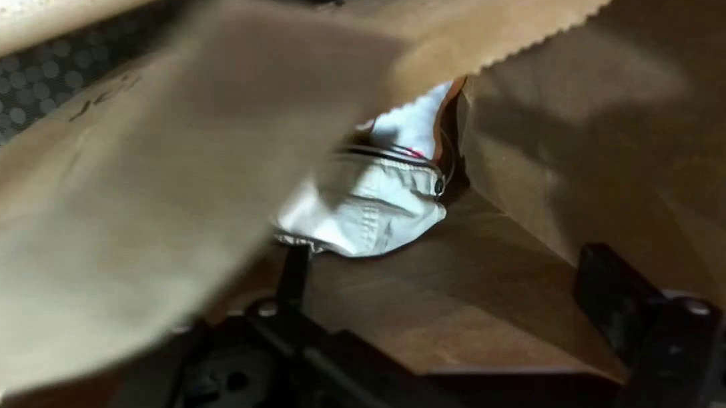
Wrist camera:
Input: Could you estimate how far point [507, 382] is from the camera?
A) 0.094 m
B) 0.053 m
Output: A
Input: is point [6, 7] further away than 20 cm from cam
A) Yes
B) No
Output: B
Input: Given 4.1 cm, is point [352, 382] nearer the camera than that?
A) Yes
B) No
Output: B
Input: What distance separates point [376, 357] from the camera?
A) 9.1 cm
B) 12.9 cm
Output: A
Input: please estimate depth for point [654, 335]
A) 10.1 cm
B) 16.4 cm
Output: A
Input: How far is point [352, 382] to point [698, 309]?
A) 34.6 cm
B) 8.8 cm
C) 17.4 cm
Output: B
